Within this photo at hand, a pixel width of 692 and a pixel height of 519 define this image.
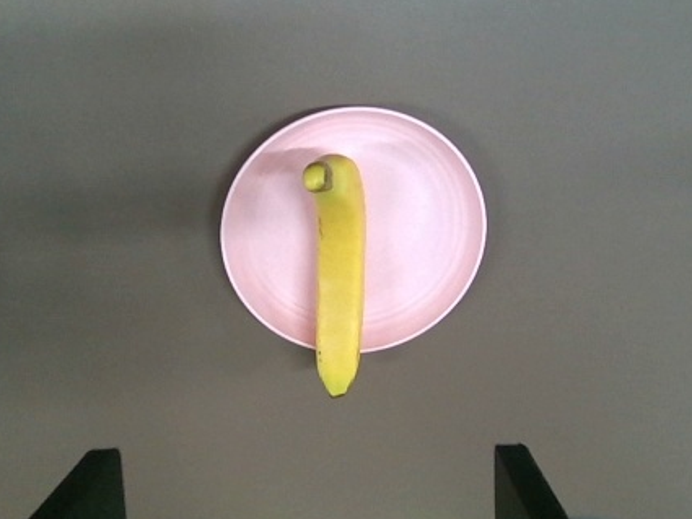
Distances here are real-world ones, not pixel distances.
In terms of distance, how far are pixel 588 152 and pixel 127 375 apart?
409 mm

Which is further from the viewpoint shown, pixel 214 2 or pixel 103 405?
pixel 103 405

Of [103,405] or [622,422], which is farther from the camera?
[622,422]

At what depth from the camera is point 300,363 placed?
1.757ft

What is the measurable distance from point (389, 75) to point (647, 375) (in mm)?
360

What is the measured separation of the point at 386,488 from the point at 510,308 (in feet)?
0.697

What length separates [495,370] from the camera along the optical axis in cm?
55.3

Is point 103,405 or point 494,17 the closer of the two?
point 494,17

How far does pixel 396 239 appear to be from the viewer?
1.605 ft

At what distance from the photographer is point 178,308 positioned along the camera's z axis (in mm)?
503

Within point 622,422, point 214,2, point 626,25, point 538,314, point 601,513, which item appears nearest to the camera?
point 214,2

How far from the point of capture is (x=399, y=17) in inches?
16.69

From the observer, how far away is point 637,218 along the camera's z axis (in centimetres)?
50.3

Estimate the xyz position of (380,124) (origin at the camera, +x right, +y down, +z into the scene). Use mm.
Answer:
(24, -96, 443)

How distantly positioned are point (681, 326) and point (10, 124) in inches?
22.08

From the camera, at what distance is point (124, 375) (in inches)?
20.68

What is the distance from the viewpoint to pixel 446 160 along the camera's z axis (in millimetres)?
453

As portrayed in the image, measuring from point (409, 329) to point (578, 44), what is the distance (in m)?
0.249

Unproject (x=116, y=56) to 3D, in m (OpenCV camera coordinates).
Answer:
(-0.156, -0.138, 0.420)

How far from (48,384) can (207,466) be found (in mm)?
154

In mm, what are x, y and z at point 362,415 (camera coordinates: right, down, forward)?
(14, 137, 562)

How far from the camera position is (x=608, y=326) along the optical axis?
0.544 meters

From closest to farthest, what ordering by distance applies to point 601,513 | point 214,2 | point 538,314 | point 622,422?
point 214,2
point 538,314
point 622,422
point 601,513
